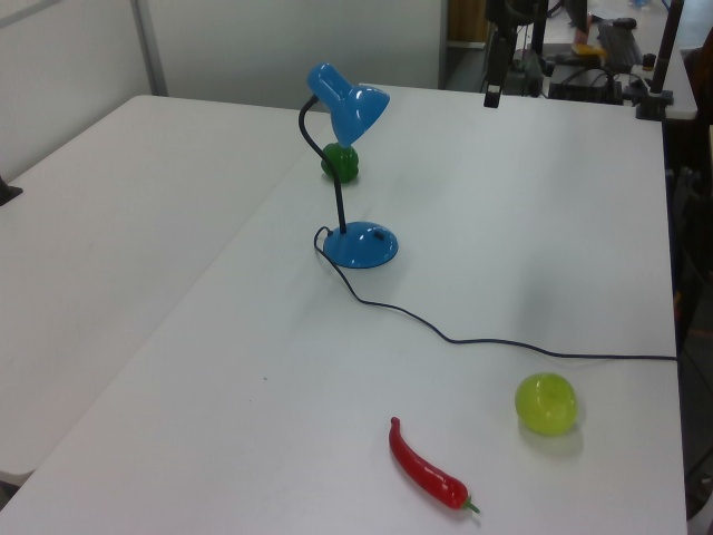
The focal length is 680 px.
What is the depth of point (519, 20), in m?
0.95
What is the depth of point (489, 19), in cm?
96.3
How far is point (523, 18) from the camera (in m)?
0.95
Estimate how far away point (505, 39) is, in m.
0.94
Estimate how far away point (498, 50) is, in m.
0.94
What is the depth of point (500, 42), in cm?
93.9
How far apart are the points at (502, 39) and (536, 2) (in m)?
0.07
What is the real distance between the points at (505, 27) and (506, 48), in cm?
3.8
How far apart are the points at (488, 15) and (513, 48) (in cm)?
5.9
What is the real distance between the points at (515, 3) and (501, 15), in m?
0.02
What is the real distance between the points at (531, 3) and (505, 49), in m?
0.07
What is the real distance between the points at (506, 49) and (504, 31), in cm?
3.6
